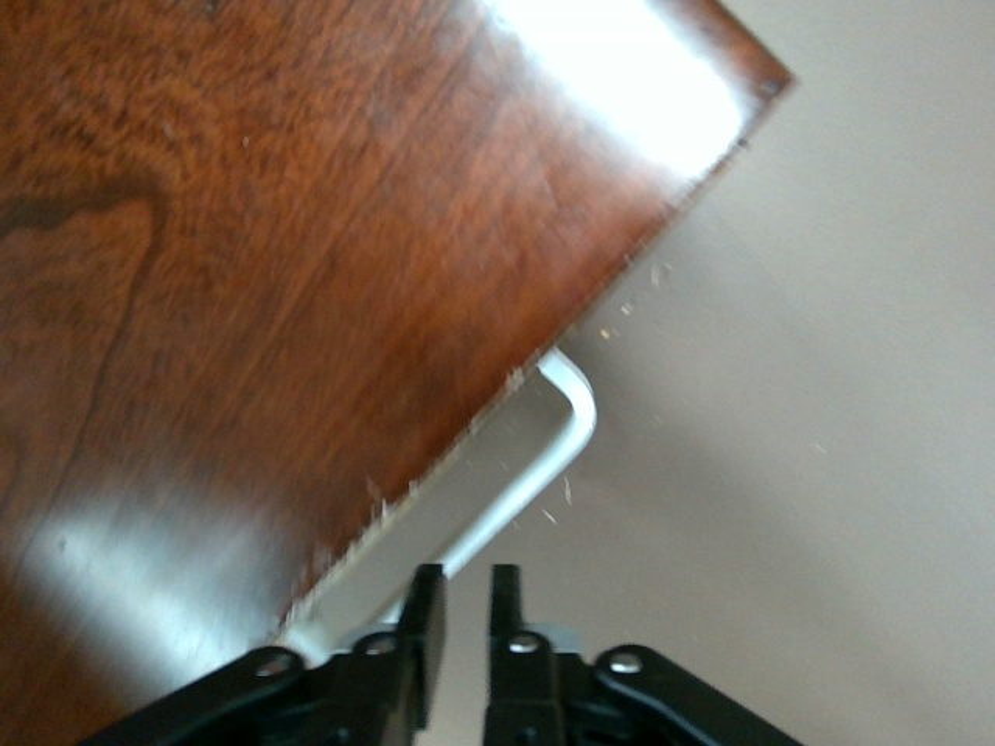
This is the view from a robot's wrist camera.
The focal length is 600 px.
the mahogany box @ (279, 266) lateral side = Left
